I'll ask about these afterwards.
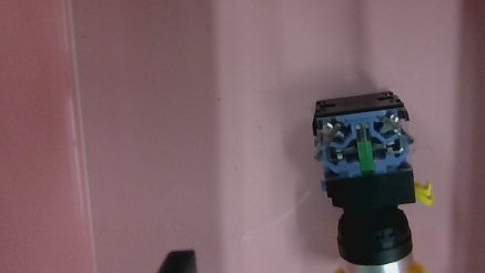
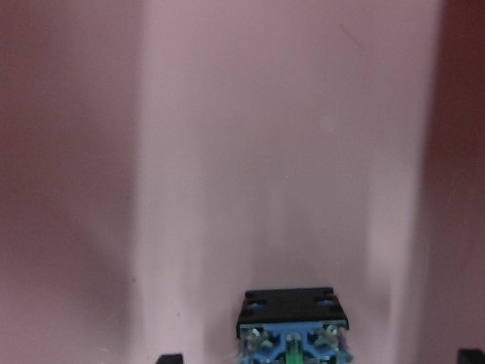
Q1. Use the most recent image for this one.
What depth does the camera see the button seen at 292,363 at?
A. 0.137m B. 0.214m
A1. A.

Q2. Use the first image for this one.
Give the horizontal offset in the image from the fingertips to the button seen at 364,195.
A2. 0.007m right.

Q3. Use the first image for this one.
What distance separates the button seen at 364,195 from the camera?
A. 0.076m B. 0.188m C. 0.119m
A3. B.

